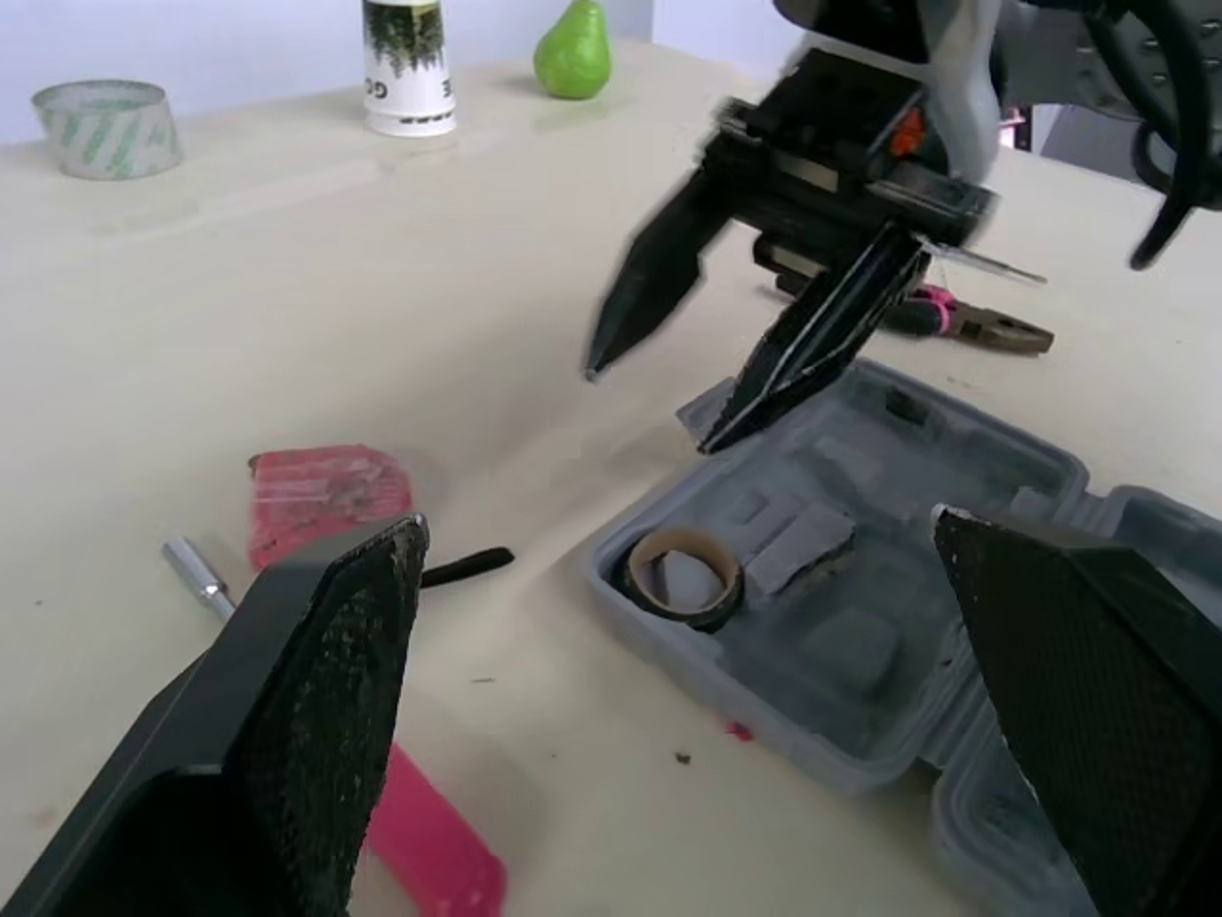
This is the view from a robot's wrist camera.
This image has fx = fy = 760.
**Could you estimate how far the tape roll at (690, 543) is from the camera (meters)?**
0.25 meters

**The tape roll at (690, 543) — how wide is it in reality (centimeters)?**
4 centimeters

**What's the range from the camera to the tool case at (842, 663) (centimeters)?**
23 centimeters

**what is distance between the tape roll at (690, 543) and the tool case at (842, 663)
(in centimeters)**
6 centimeters

